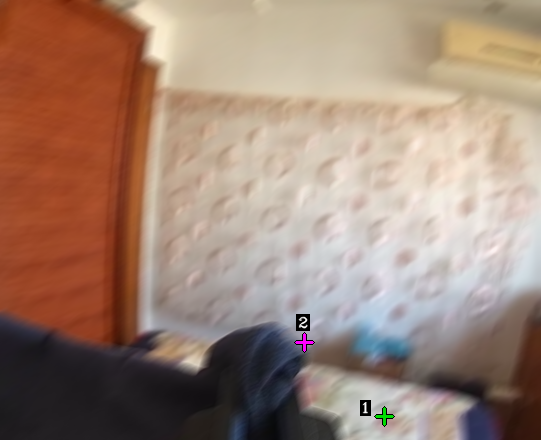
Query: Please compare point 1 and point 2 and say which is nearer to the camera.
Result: point 1
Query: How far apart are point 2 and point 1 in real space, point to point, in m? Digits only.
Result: 1.06
